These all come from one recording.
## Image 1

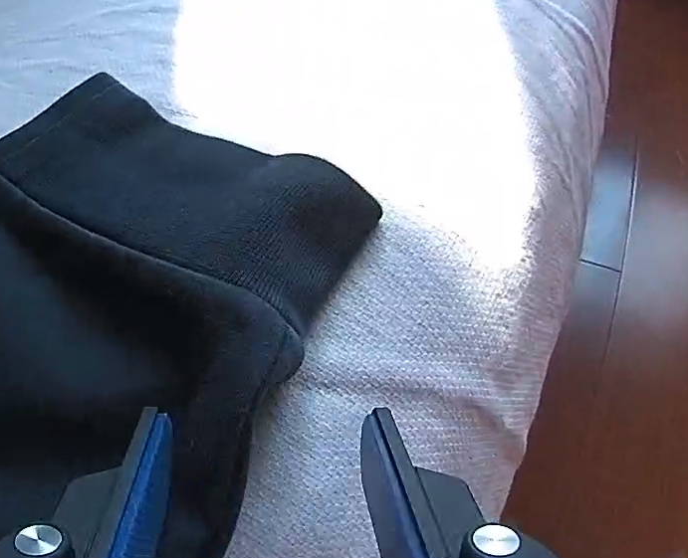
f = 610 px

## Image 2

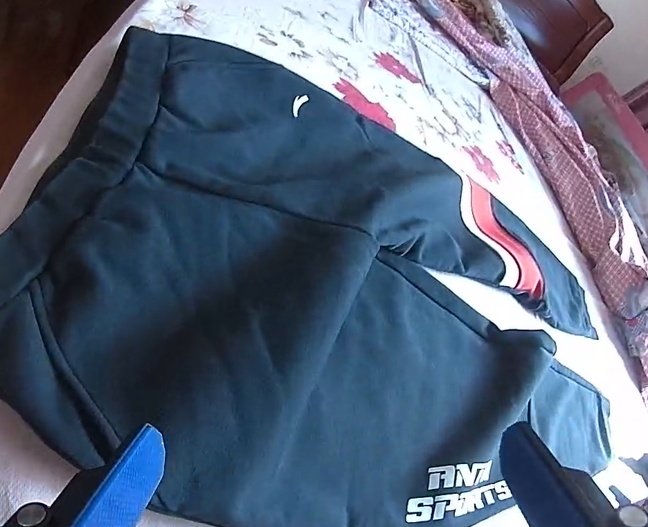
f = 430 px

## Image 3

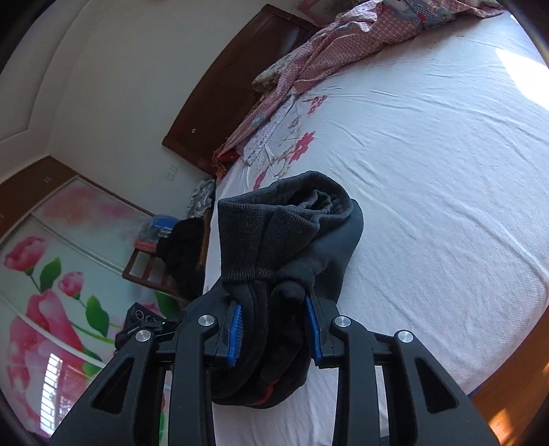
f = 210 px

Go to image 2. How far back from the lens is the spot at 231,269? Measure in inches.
10.0 inches
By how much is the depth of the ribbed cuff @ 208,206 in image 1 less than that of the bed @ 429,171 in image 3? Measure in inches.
1.7 inches
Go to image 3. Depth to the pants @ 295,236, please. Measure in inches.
4.0 inches
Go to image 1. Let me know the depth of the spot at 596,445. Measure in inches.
22.9 inches
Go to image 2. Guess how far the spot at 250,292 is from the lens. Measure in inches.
10.0 inches
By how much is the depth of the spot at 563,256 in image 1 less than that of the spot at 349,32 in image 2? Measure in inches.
19.2 inches
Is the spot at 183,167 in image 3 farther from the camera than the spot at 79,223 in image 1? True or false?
true
